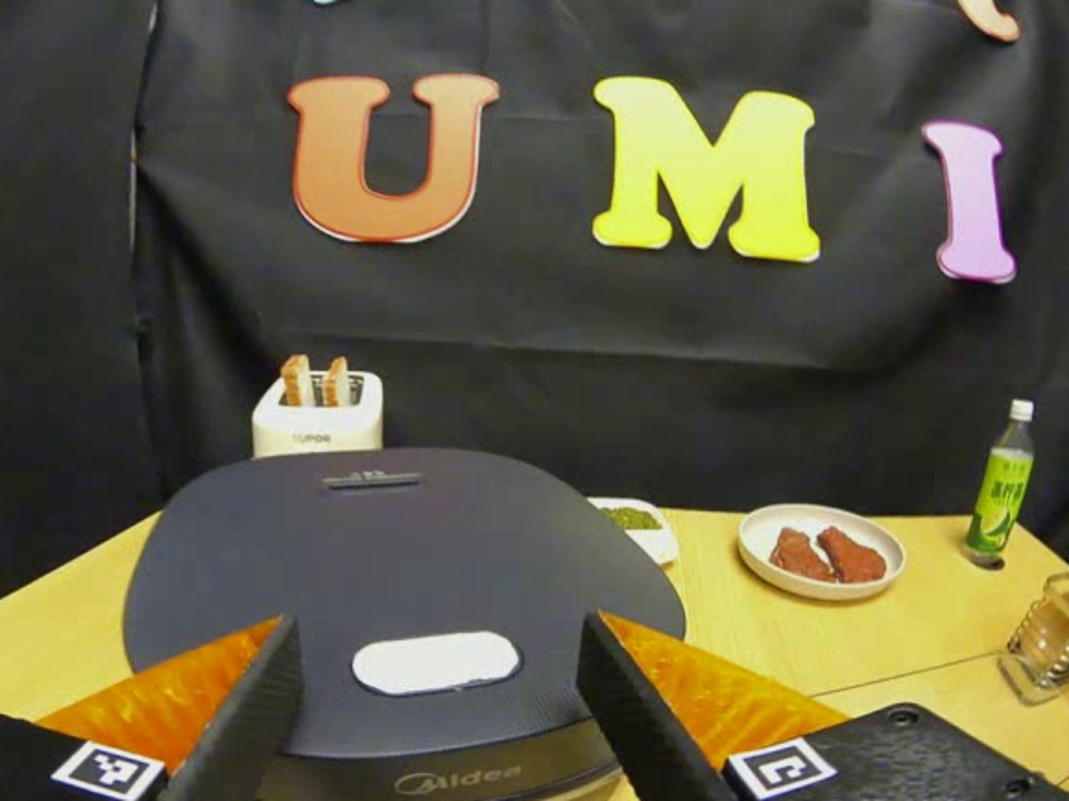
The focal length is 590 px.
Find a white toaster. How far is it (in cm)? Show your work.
Pixel: (318, 425)
Opposite edges: (252, 418), (383, 408)
Span in pixels = sqrt((383 - 252)^2 + (418 - 408)^2) = 131 px
Physical span ≈ 12.3 cm
Depth = focal length * physical span / span in pixels = 590 * 12.3 / 131 = 55.4 cm
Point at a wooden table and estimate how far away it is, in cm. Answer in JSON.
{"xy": [905, 637], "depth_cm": 32.8}
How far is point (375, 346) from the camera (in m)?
0.80
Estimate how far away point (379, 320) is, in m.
0.80
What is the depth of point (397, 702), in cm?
13.2
